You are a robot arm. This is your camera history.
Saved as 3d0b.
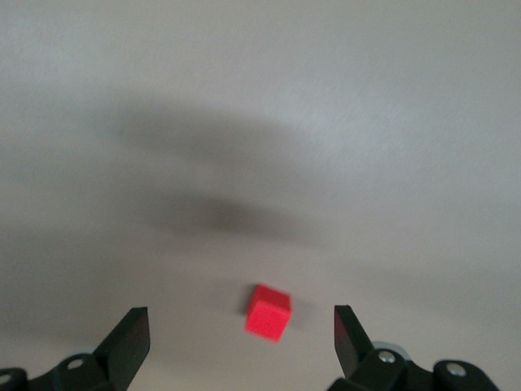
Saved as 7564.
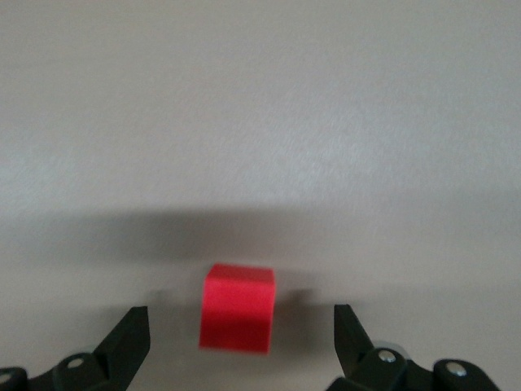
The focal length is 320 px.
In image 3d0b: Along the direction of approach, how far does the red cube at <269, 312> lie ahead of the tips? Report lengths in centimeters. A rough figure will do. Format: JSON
{"estimate_cm": 12}
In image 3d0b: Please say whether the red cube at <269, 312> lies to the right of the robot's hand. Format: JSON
{"estimate": true}
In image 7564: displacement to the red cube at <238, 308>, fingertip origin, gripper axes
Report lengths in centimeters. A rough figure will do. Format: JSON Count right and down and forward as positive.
{"right_cm": 0, "down_cm": -1, "forward_cm": -1}
